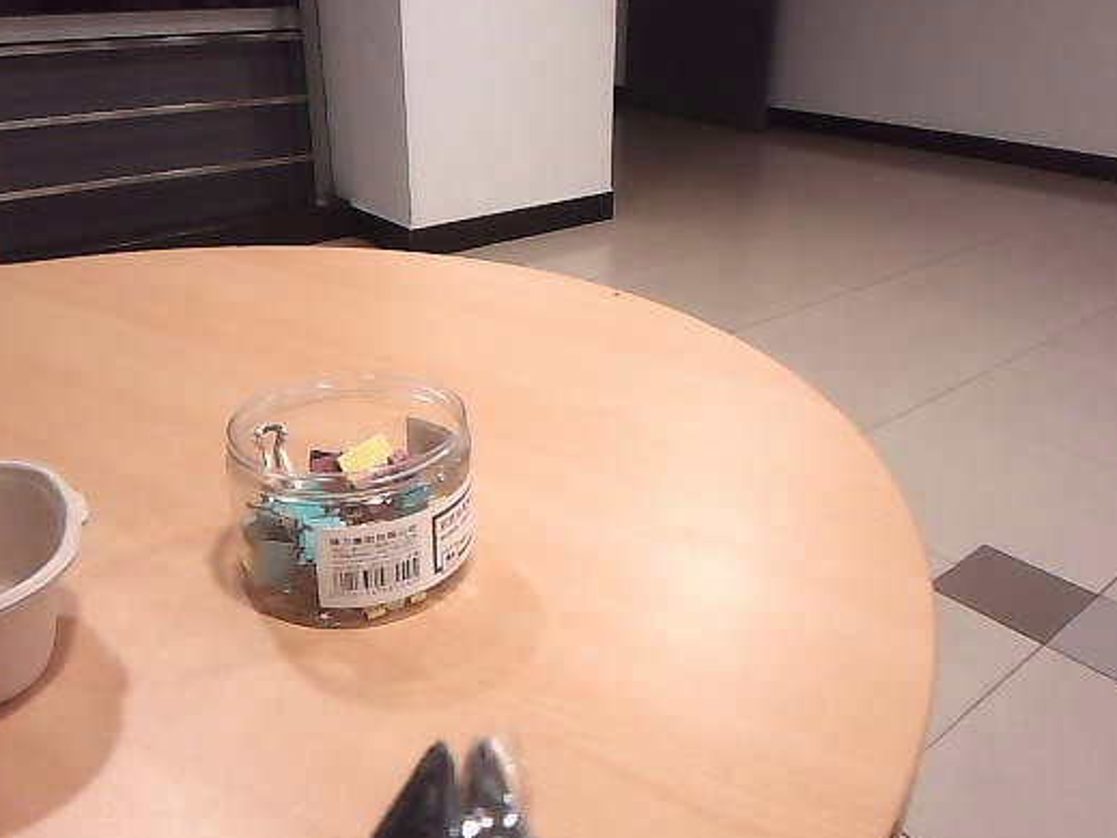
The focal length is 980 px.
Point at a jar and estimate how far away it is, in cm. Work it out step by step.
Location: (302, 483)
Edges: (234, 506), (470, 494)
Span in pixels = √((470 - 234)² + (506 - 494)²) = 236 px
Actual span ≈ 9.2 cm
Depth = focal length × actual span / span in pixels = 980 × 9.2 / 236 = 38.2 cm
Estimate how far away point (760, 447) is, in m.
0.518
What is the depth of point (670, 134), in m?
5.345
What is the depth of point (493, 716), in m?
0.337
